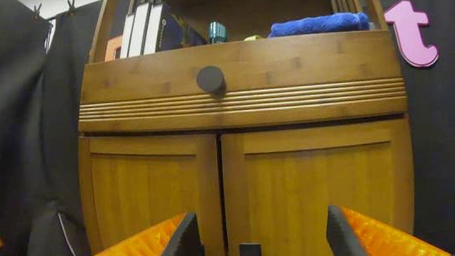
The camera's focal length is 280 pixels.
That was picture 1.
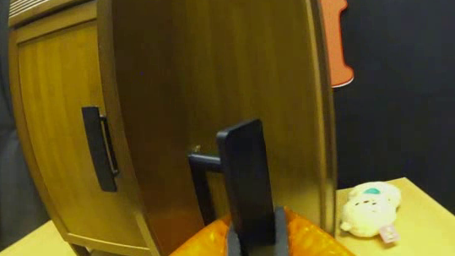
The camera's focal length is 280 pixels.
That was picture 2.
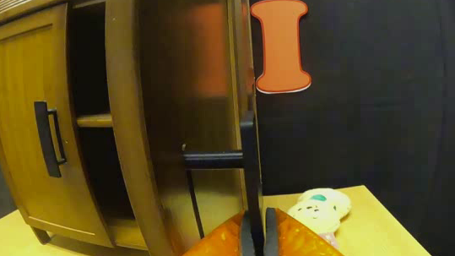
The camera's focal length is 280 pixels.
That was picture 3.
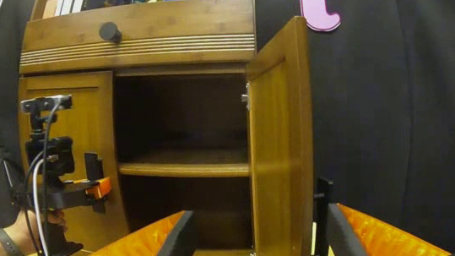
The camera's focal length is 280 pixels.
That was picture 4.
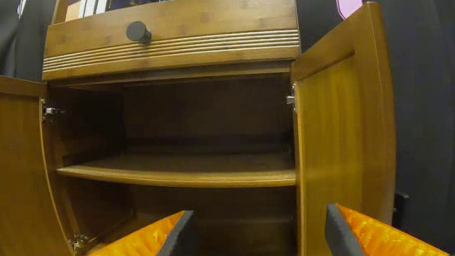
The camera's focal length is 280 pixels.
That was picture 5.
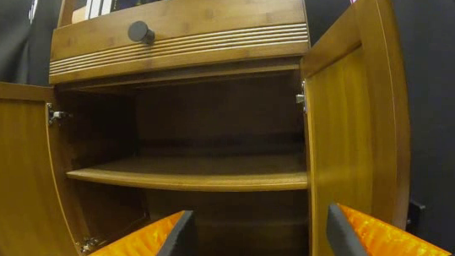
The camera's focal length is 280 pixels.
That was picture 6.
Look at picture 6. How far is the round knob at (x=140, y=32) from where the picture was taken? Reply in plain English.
I'd estimate 42.8 cm.
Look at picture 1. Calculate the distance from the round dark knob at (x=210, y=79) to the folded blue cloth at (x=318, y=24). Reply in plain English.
I'd say 22.2 cm.
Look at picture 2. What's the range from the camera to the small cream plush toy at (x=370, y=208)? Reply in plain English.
Roughly 54.2 cm from the viewpoint.
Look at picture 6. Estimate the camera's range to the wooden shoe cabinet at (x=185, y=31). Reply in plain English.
Approximately 44.8 cm.
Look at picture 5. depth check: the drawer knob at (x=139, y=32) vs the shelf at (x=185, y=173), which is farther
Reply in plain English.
It would be the shelf.
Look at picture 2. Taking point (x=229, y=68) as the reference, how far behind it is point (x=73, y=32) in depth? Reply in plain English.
by 17.1 cm
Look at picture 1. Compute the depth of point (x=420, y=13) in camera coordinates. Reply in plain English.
72.6 cm or so.
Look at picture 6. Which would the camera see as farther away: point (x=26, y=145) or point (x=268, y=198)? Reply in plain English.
Point (x=268, y=198) lies farther out.
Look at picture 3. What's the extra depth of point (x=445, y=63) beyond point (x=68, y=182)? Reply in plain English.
That's about 20.9 cm.
